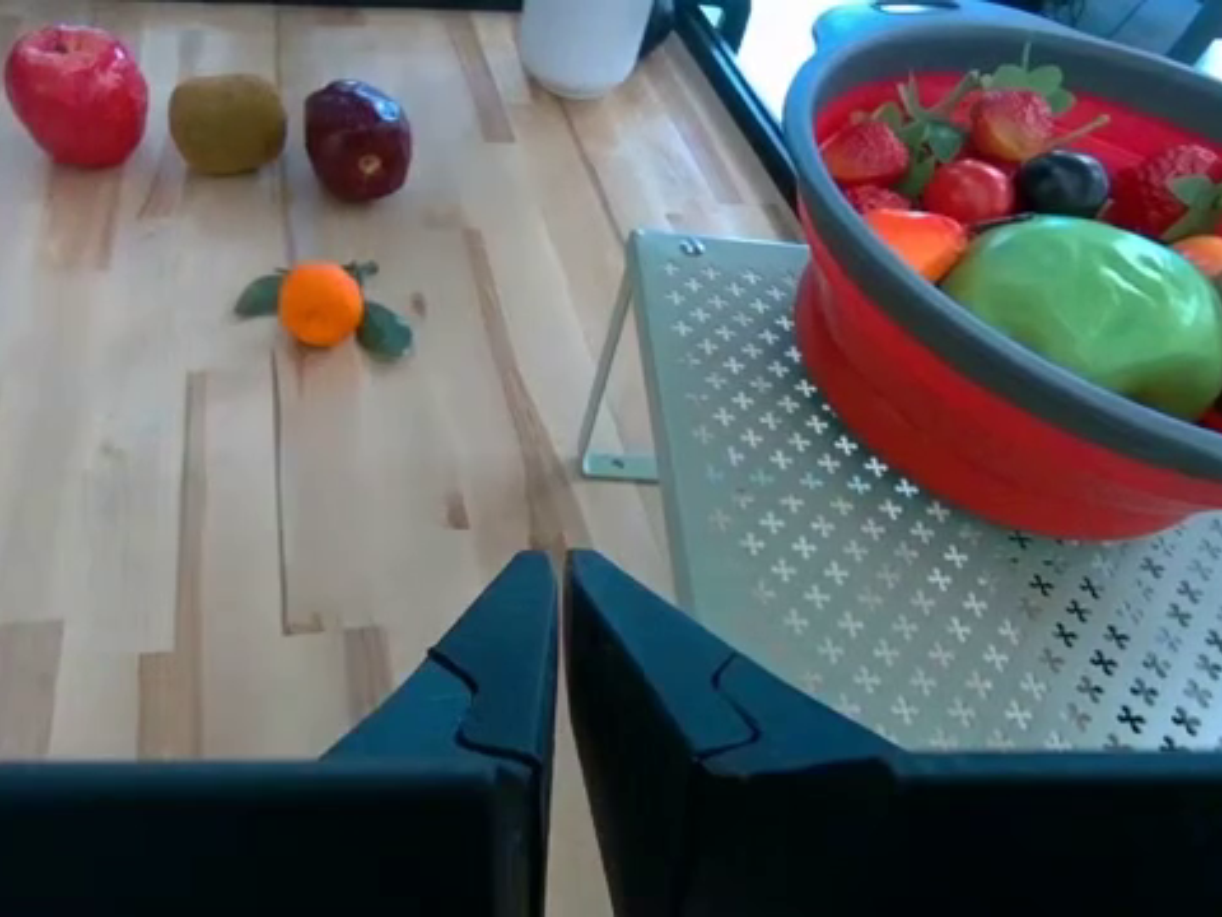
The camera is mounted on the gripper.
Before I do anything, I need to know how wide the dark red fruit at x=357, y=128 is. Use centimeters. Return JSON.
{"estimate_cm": 6.2}

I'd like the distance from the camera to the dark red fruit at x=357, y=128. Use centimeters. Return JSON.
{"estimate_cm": 48.5}

